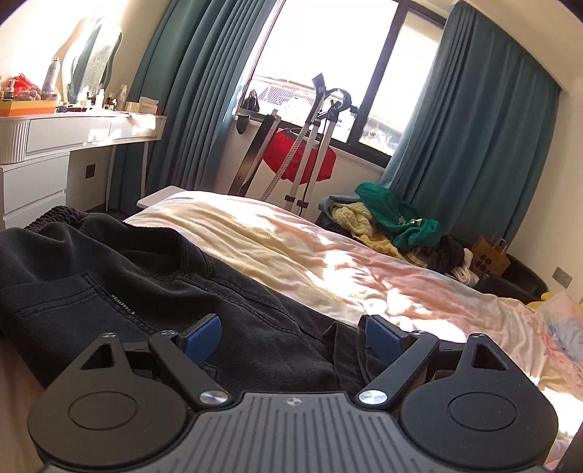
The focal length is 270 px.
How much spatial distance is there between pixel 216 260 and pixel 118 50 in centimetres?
186.5

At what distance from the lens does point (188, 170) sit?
66.36 inches

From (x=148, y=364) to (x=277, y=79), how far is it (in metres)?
2.092

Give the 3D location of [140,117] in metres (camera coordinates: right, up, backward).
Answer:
(-0.876, 0.773, -1.233)

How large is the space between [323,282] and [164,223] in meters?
0.319

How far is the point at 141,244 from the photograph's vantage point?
11.60 inches

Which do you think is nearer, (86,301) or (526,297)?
(86,301)

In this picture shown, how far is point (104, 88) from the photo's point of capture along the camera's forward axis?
3.653ft

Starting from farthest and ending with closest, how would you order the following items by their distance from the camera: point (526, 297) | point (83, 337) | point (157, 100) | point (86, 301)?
point (157, 100), point (526, 297), point (86, 301), point (83, 337)

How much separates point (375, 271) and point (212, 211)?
0.386m

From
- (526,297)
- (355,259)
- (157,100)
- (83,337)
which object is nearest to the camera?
(83,337)

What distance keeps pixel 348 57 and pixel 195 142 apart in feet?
4.114

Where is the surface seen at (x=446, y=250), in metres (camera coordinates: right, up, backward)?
(0.846, 0.009, -1.347)

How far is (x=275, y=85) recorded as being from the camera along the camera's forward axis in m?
1.725

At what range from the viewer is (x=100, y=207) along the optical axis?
1.631m

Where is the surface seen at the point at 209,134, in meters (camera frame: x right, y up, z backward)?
(-0.552, 0.772, -1.600)

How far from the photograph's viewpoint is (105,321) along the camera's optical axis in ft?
0.558

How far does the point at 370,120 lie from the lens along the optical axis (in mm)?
1722

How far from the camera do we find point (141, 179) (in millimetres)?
1605

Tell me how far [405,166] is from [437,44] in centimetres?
110.4

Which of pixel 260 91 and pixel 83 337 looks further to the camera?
pixel 260 91

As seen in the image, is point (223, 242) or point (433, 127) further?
point (433, 127)

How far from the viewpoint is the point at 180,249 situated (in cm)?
29.9
